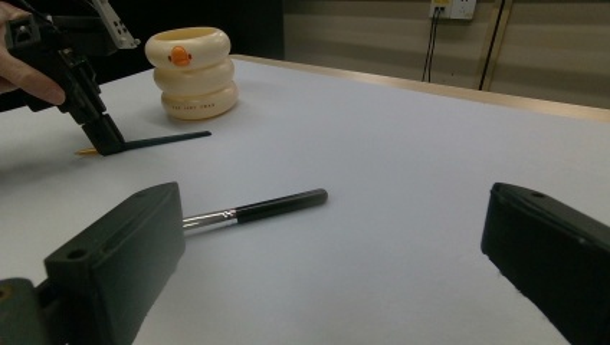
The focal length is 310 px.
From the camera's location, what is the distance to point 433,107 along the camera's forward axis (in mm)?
390

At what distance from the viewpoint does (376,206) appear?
246mm

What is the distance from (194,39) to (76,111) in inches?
5.65

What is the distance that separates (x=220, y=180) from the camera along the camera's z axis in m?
0.289

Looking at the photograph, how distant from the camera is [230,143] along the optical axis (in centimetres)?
34.6

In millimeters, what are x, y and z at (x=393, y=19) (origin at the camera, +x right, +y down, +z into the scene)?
(401, -690, 1392)

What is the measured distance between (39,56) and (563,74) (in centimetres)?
154.2

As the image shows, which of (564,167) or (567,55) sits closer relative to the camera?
(564,167)

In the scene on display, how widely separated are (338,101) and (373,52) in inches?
48.40

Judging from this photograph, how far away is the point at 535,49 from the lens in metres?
1.187

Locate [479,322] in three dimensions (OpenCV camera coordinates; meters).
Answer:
(0.094, 0.080, 0.165)

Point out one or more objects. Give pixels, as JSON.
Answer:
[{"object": "cream ring-shaped duck pot", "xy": [192, 74]}]

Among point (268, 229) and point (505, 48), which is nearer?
point (268, 229)

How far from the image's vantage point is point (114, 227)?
0.214ft

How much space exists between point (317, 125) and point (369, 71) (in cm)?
132.5

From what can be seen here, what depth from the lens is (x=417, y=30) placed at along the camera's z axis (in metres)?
1.361

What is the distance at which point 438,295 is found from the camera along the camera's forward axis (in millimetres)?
179
